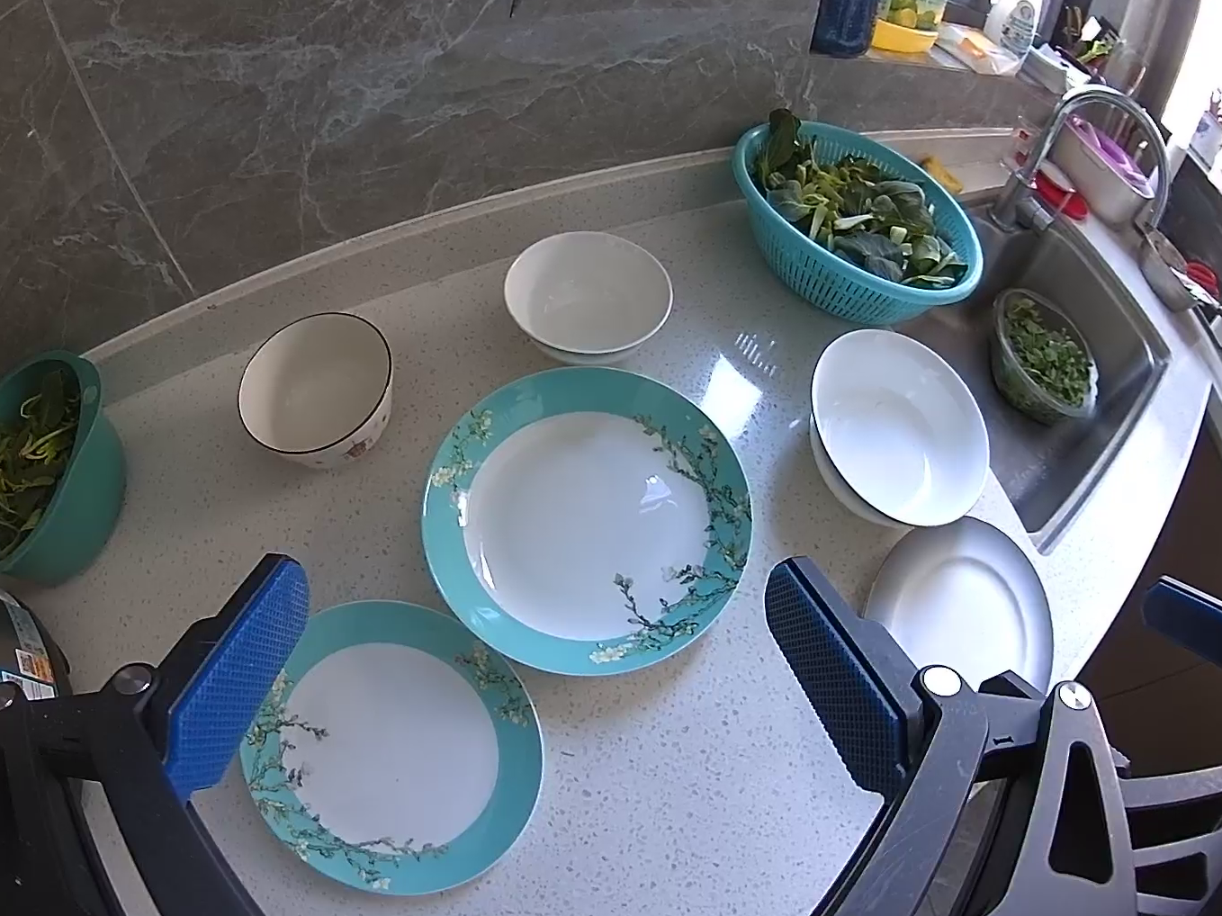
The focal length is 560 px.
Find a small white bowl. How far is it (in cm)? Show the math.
Position in the image: (588, 293)
Edge pixels: (541, 240), (636, 347)
Apparent size = sqrt((636 - 541)**2 + (347 - 240)**2) = 143 px
Actual size ~ 11.4 cm
Distance = focal length * actual size / apparent size = 560 * 11.4 / 143 = 44.6 cm
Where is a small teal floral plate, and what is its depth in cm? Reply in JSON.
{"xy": [392, 744], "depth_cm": 29.6}
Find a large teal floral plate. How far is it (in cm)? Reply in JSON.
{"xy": [590, 520], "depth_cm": 37.7}
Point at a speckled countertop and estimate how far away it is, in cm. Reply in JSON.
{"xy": [642, 770], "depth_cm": 28.3}
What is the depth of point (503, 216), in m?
0.471
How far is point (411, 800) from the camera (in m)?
0.276
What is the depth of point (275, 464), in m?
0.402
